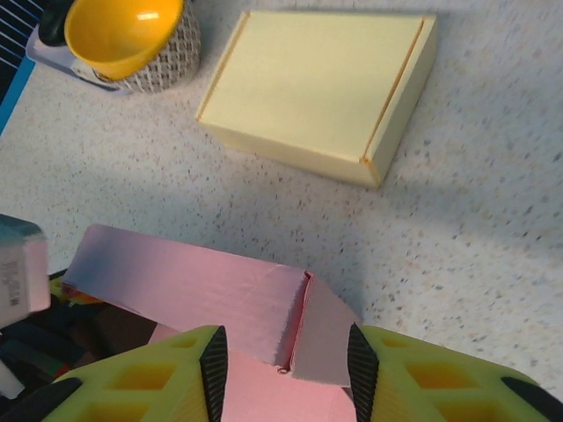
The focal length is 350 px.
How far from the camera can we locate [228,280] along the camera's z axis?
0.151 m

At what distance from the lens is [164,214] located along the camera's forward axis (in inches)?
12.65

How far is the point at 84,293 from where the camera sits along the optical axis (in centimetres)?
18.6

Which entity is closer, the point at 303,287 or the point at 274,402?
the point at 303,287

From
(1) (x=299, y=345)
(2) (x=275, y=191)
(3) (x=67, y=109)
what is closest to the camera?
(1) (x=299, y=345)

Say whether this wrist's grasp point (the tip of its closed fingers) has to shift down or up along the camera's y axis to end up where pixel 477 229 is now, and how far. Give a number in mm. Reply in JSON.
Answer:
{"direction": "up", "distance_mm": 25}

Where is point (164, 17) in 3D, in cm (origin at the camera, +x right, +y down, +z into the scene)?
(-11.3, -18.9, 32.6)

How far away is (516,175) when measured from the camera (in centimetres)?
20.2

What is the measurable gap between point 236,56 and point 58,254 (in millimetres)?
291

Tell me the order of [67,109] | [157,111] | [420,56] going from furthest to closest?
[67,109], [157,111], [420,56]

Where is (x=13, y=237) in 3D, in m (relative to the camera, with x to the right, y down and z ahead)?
(-0.110, 0.009, 0.139)

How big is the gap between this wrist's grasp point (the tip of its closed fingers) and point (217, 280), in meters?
0.068

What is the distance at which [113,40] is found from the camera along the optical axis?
0.327m

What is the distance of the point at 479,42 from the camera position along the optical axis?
0.233 meters

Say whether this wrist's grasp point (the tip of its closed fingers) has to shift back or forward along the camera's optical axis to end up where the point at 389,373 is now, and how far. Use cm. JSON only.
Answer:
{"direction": "back", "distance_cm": 2.9}

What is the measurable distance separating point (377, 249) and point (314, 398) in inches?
4.06

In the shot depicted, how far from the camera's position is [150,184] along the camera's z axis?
13.43 inches

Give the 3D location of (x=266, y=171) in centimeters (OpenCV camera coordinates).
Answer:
(-1.4, -3.5, 28.3)

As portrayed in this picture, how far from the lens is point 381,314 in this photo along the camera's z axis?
0.215 meters

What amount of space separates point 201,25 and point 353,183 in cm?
26.3

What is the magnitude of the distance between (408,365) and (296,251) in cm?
18.6

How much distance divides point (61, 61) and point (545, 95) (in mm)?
557

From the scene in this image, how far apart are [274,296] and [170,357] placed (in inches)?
2.81

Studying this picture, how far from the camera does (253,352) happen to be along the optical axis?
133 mm

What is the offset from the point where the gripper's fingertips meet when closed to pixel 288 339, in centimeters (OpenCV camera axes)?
(0.1, 1.4, 4.0)

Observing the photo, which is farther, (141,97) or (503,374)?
(141,97)
